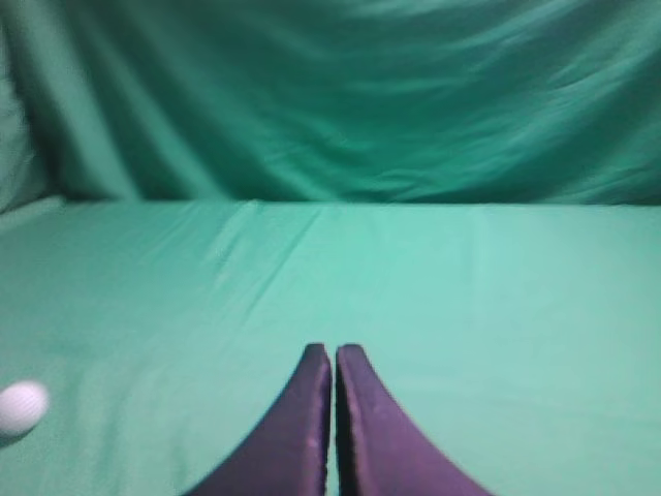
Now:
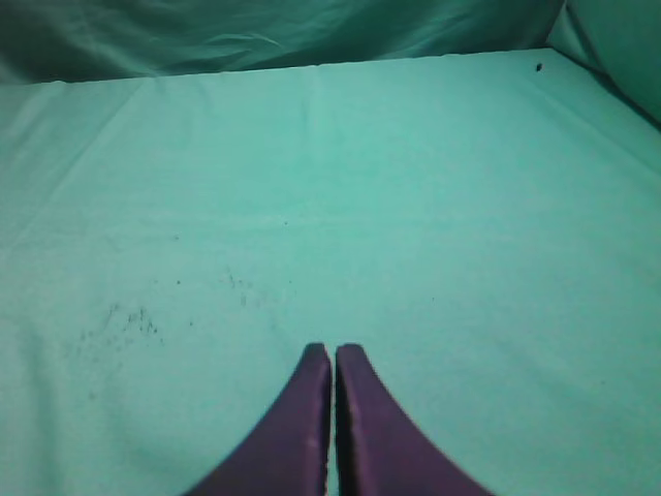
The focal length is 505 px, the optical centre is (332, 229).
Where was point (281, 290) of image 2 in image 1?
hidden
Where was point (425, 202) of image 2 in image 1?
[602, 388]
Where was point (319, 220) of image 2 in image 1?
[489, 391]
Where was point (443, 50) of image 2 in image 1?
[615, 199]
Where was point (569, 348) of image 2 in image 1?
out of view
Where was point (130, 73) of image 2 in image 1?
[312, 198]
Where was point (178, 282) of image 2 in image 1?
hidden
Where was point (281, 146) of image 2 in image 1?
[449, 296]
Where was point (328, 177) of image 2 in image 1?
[497, 340]
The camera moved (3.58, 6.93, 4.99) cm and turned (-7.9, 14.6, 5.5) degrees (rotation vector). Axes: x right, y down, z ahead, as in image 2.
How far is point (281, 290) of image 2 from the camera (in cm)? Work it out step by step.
Same point in image 1: hidden, so can't triangulate
Depth ≈ 32.8 cm
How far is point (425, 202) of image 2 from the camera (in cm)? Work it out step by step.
Same point in image 1: (602, 388)
Lens distortion: small
Without the rotation = (602, 388) rotated by (7.9, -14.6, -5.5) degrees = (457, 285)
Parallax in y = 285 − 202 = 83 px
Pixels from centre = 285 − 229 = 56 px
Depth = (focal length × move down − pixels from centre × move ahead) ÷ parallax = (505 × 6.93 − 56 × 4.99) ÷ 83 = (3499.65 − 279.44) ÷ 83 = 3220.21 ÷ 83 = 38.8 cm
